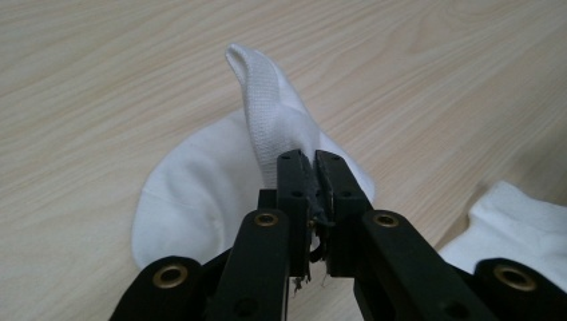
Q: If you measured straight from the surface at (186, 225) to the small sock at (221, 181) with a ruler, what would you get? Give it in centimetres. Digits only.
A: 2.9
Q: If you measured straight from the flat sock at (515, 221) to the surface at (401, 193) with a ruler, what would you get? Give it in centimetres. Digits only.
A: 6.6
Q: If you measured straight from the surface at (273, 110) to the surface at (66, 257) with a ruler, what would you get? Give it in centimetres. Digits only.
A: 11.6
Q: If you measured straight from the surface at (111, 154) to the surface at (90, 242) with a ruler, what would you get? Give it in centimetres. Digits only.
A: 4.7
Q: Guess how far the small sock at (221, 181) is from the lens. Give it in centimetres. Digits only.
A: 15.9
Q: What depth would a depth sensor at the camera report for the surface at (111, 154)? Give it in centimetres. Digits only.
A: 15.7
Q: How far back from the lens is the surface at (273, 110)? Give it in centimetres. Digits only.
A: 12.3
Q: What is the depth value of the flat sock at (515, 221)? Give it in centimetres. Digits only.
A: 16.7
